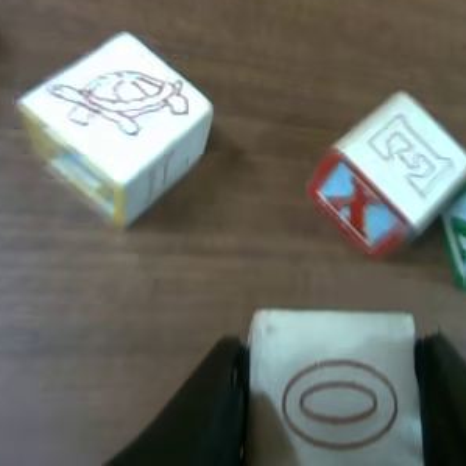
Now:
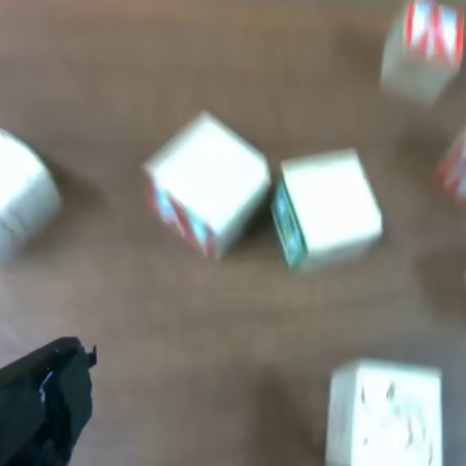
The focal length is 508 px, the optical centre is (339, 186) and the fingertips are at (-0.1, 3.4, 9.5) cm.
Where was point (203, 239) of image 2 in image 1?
[380, 231]
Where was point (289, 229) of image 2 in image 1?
out of view
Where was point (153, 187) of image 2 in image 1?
[337, 163]
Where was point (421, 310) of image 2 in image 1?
out of view
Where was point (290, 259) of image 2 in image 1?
out of view
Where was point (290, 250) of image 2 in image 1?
out of view
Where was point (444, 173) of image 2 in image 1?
out of view
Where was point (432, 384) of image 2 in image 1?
out of view
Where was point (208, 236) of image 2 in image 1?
[391, 229]
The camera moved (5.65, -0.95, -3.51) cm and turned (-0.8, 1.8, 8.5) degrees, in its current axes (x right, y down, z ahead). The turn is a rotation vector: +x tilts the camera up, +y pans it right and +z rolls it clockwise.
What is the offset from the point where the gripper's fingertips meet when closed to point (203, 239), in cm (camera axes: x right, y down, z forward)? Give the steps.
Match in image 1: (380, 231)
Lens distortion: small
With the camera's turn undone = (380, 231) rotated by (0.8, -1.8, -8.5) degrees = (370, 218)
Parallax in x = 370 - 203 = 167 px
Pixels from centre = 370 - 339 = 31 px
Depth = (focal length · move right - pixels from centre · move ahead) / parallax = (508 · 5.65 - 31 · (-3.51)) / 167 = (2870.2 - (-108.81)) / 167 = 2979.01 / 167 = 17.8 cm
Right of the camera = (x - centre x) · depth / focal length = (203 - 339) · 17.8 / 508 = -4.8 cm
Down from the camera = (y - centre y) · depth / focal length = (239 - 186) · 17.8 / 508 = 1.9 cm
Offset = (right, down, depth) - fingertips = (-4.8, 1.9, 17.8) - (-0.1, 3.4, 9.5) = (-4.7, -1.5, 8.3) cm
Between the fingers? no
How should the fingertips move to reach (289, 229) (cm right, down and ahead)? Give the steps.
Match in image 1: out of view, so can't triangulate
Estimated depth ≈ 18.6 cm
Right of the camera = (x - centre x) · depth / focal length = (289 - 339) · 18.6 / 508 = -1.8 cm
Down from the camera = (y - centre y) · depth / focal length = (229 - 186) · 18.6 / 508 = 1.6 cm
Offset = (right, down, depth) - fingertips = (-1.8, 1.6, 18.6) - (-0.1, 3.4, 9.5) = (-1.7, -1.8, 9.1) cm
Between the fingers? no
